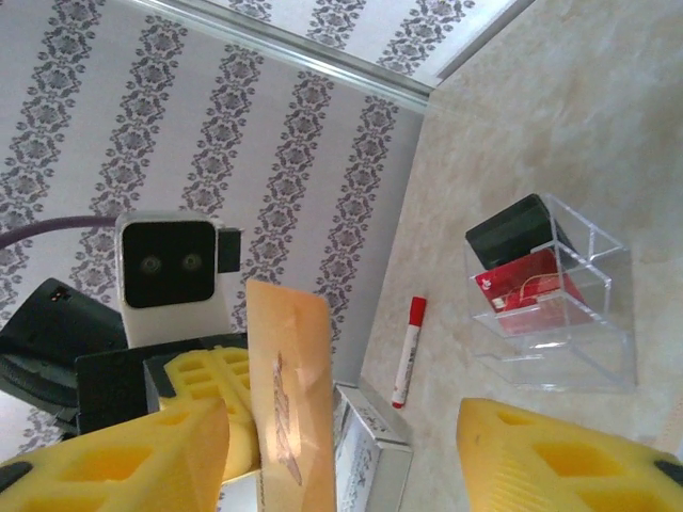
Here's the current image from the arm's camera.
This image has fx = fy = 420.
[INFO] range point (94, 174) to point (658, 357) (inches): 30.3
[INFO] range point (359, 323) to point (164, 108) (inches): 20.2
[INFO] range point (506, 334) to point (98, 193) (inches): 26.0
